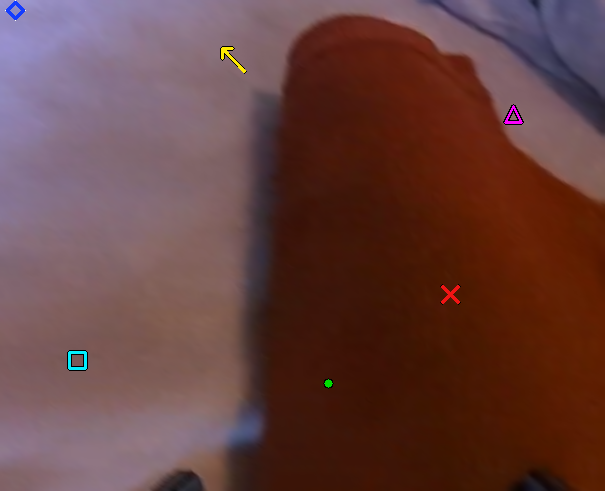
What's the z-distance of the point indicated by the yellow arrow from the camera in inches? 9.4
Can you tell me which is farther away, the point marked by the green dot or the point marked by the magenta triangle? point marked by the magenta triangle
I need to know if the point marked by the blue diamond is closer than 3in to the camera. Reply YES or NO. NO.
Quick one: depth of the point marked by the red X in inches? 6.5
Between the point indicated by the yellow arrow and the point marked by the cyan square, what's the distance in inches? 5.2
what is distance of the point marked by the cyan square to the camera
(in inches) 5.7
